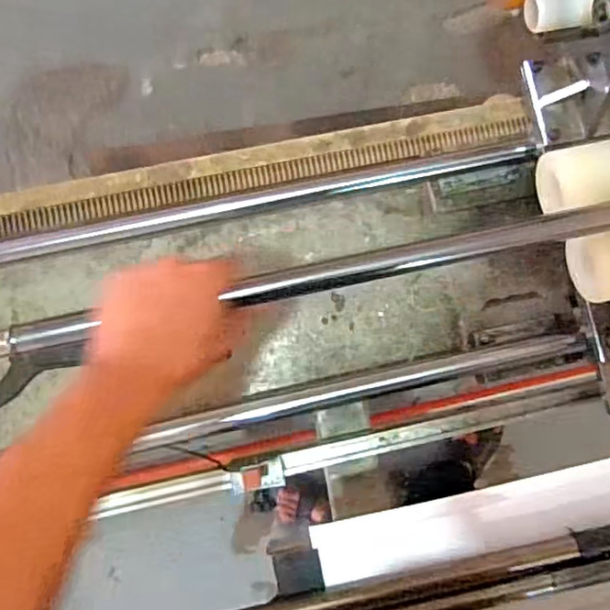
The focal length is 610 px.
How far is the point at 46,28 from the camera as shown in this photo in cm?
149.3

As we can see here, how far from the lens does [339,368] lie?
76.0 centimetres

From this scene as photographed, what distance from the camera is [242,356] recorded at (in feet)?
2.488

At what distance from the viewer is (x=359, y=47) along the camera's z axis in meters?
1.585

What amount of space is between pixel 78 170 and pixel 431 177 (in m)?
1.088

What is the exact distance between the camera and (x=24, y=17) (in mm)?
1491

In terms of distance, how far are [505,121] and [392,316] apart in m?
0.287

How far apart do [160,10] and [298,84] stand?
0.388 metres

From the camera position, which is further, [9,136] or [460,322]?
[9,136]

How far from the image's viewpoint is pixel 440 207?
2.484ft

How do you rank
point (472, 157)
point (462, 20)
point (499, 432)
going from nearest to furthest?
point (472, 157), point (499, 432), point (462, 20)

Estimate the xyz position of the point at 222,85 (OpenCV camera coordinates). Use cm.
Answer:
(-20.8, -56.4, 154.8)

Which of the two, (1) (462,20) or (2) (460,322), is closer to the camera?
(2) (460,322)

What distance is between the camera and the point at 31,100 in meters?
1.506

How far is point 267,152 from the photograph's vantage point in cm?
75.4

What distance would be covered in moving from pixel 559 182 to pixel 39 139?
53.20 inches

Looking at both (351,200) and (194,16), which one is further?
(194,16)

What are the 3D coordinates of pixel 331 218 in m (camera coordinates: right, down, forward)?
(0.035, -0.108, 0.752)

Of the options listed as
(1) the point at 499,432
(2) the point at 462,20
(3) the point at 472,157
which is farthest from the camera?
(2) the point at 462,20

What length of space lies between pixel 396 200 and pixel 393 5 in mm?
1071

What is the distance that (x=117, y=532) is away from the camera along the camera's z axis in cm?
149.4

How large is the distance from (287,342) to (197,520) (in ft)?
2.942

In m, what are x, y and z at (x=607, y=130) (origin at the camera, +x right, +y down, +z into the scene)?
(0.344, -0.197, 0.649)
